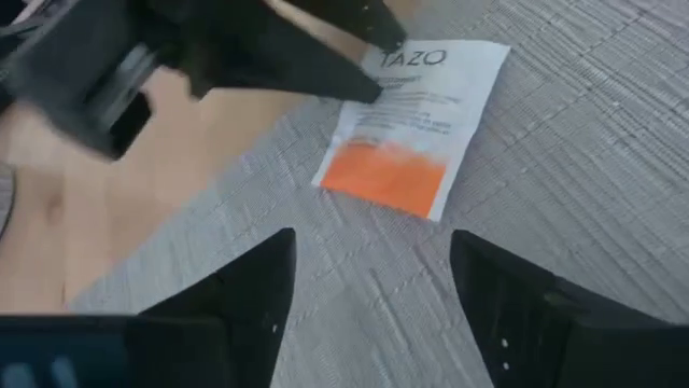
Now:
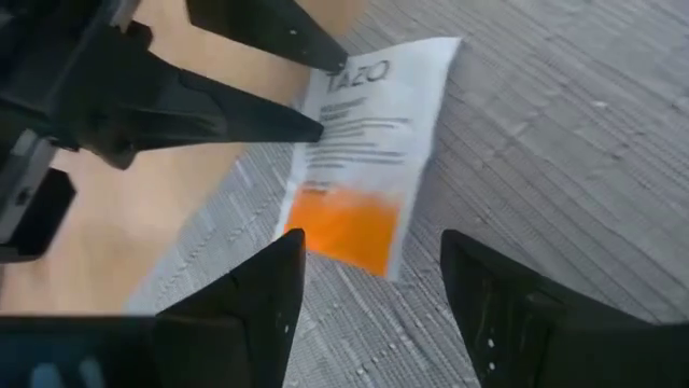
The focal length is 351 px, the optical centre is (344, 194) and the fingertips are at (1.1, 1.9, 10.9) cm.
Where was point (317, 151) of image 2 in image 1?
[370, 112]
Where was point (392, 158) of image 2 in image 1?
[441, 128]
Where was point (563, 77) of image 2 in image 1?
[589, 82]
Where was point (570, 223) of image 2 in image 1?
[584, 193]
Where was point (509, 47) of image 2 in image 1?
[549, 58]
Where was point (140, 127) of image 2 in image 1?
[224, 65]
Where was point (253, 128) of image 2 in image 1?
[321, 82]
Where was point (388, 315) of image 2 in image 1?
[414, 253]
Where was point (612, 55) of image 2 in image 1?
[628, 71]
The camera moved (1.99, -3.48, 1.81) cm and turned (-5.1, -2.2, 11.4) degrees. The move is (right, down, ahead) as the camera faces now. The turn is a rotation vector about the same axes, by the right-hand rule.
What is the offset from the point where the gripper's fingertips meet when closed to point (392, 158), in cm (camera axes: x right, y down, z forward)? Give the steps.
Same point in image 1: (441, 128)
Lens distortion: small
Without the rotation = (441, 128) rotated by (5.1, 2.2, -11.4) degrees = (439, 74)
Disparity in y = 74 - 158 = -84 px
Pixels from centre = 74 - 194 = -120 px
Depth = (focal length × move down - pixels from centre × move ahead) / disparity = (351 × (-3.48) - (-120) × 1.81) / (-84) = (-1221.48 - (-217.2)) / (-84) = -1004.28 / (-84) = 12.0 cm
Right of the camera = (x - centre x) × depth / focal length = (392 - 344) × 12.0 / 351 = 1.6 cm
Down from the camera = (y - centre y) × depth / focal length = (158 - 194) × 12.0 / 351 = -1.2 cm
Offset = (right, down, depth) - fingertips = (1.6, -1.2, 12.0) - (1.1, 1.9, 10.9) = (0.5, -3.1, 1.1) cm
If I closed now, would that point be between the fingertips? no
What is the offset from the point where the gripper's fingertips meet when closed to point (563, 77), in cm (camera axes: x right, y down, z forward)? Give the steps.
Same point in image 1: (589, 82)
Lens distortion: small
Without the rotation = (589, 82) rotated by (5.1, 2.2, -11.4) degrees = (588, -9)
Disparity in y = -9 - 77 = -86 px
Pixels from centre = -9 - 194 = -203 px
Depth = (focal length × move down - pixels from centre × move ahead) / disparity = (351 × (-3.48) - (-203) × 1.81) / (-86) = (-1221.48 - (-367.43)) / (-86) = -854.05 / (-86) = 9.9 cm
Right of the camera = (x - centre x) × depth / focal length = (563 - 344) × 9.9 / 351 = 6.2 cm
Down from the camera = (y - centre y) × depth / focal length = (77 - 194) × 9.9 / 351 = -3.3 cm
Offset = (right, down, depth) - fingertips = (6.2, -3.3, 9.9) - (1.1, 1.9, 10.9) = (5.1, -5.2, -1.0) cm
If I closed now, would that point be between the fingertips? no
